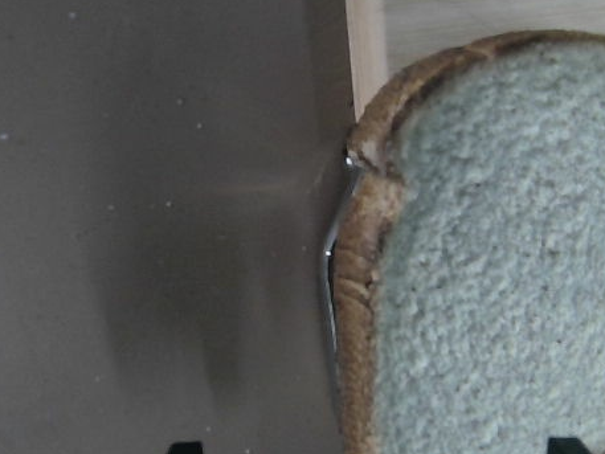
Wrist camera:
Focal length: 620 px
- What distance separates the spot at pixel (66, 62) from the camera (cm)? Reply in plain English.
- Roughly 13.7 centimetres from the viewpoint.
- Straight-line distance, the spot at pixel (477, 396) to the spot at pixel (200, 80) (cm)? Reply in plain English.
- ~11.4 centimetres
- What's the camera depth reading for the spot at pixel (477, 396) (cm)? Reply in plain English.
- It's roughly 17.3 centimetres from the lens.
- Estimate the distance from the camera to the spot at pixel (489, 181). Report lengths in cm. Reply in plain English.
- 15.4 centimetres, roughly.
